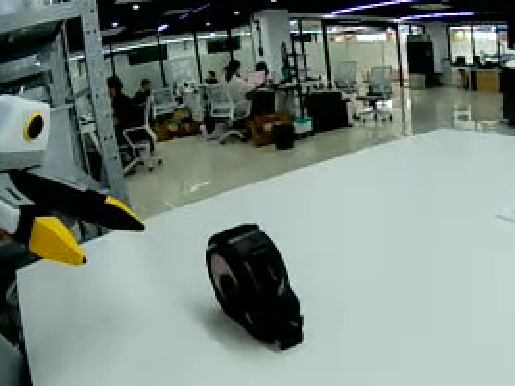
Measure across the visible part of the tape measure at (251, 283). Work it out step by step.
True size ≈ 10.2 cm
Endpoints: (231, 229), (274, 345)
Size in pixels = sqrt((274 - 231)^2 + (345 - 229)^2) = 124 px
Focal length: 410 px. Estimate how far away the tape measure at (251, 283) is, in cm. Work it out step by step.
Depth = focal length * true size / size in pixels = 410 * 10.2 / 124 = 33.7 cm
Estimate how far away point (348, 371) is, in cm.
28.9
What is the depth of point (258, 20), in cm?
526.5
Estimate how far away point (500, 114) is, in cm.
473.9
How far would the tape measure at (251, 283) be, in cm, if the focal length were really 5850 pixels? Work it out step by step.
Depth = focal length * true size / size in pixels = 5850 * 10.2 / 124 = 481.2 cm
